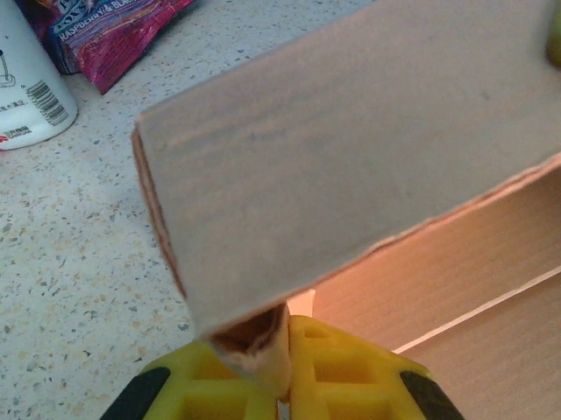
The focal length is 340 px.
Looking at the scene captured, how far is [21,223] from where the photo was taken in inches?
6.67

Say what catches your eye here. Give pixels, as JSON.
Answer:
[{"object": "box panel", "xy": [351, 149]}]

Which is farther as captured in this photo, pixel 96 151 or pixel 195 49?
pixel 195 49

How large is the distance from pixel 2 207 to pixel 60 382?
0.103 metres

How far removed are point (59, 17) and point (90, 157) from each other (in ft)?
0.349

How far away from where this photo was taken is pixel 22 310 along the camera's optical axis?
0.145m

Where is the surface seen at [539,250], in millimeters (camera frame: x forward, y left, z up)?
(142, -109, -17)

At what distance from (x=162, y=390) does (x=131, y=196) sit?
0.134m

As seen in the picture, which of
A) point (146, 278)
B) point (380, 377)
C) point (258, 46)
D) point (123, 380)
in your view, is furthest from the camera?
point (258, 46)

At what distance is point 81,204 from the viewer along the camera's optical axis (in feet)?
0.567

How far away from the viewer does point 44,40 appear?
0.717ft

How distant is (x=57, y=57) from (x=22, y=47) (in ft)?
0.210

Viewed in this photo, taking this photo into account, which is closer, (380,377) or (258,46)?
(380,377)

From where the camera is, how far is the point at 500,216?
0.150 m

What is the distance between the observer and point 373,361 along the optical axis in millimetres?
66

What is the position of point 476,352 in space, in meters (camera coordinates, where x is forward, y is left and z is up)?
(0.126, -0.073, -0.053)

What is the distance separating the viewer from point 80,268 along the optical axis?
0.153m

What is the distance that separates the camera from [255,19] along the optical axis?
0.823ft
